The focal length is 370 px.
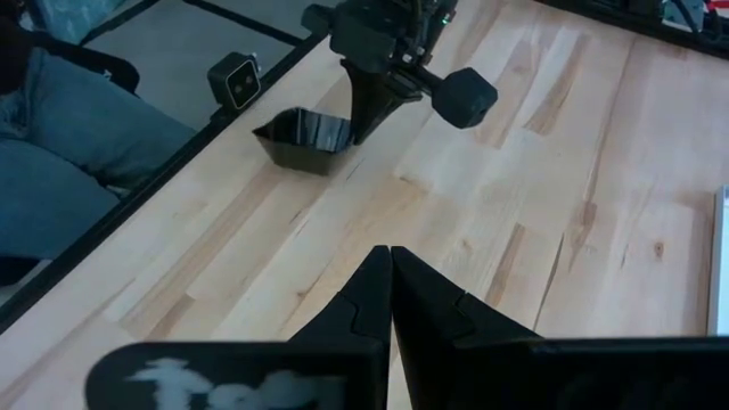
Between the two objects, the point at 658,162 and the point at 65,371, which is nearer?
the point at 65,371

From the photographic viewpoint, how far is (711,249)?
1.148ft

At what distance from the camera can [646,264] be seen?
338 mm

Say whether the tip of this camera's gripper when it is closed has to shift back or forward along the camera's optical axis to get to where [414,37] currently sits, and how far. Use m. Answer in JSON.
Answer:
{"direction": "forward", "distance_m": 0.175}

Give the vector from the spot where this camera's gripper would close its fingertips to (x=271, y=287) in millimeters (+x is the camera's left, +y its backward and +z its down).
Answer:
(86, -205, 51)

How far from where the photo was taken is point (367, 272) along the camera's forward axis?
8.6 centimetres

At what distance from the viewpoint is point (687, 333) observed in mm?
305

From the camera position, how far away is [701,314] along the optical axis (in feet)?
1.029

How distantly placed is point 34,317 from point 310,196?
24.3 centimetres

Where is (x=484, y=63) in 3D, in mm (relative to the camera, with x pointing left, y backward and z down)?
(-164, -492, -188)

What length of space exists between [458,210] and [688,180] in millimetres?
260

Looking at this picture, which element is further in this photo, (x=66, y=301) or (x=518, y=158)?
(x=518, y=158)

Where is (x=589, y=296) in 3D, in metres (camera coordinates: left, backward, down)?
(-0.198, -0.319, 0.080)

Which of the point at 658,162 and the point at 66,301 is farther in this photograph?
the point at 658,162

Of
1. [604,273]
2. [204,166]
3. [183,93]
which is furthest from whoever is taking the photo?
[183,93]

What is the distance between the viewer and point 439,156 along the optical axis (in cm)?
40.0

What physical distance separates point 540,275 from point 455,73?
19.1 cm

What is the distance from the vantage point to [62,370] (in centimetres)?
27.3

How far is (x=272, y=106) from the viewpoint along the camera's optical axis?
0.431 meters

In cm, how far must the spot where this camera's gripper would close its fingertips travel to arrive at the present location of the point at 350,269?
22.1

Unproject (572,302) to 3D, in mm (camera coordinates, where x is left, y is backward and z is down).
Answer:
(-181, -316, 84)

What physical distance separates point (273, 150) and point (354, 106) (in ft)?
0.300

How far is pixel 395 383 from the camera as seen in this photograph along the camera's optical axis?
0.277 metres

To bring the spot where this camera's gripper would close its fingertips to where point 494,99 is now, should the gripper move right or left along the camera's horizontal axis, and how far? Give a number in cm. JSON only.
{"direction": "right", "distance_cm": 10.0}

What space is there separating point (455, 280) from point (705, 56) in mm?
525

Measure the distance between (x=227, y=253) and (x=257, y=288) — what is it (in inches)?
1.79

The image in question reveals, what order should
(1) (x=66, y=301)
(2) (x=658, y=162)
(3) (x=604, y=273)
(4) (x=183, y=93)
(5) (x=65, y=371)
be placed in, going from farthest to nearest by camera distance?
(4) (x=183, y=93) > (2) (x=658, y=162) > (3) (x=604, y=273) > (1) (x=66, y=301) > (5) (x=65, y=371)
